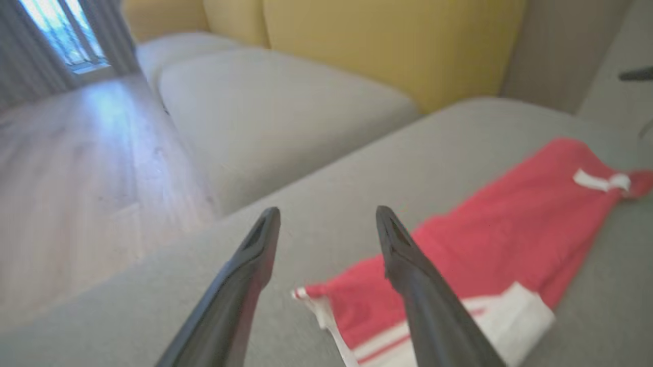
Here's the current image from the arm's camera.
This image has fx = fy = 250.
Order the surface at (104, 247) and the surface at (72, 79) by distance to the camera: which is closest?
The surface at (104, 247).

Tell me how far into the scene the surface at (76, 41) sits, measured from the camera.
2345 mm.

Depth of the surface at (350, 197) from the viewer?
331 mm.

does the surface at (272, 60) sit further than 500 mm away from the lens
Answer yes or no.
Yes.

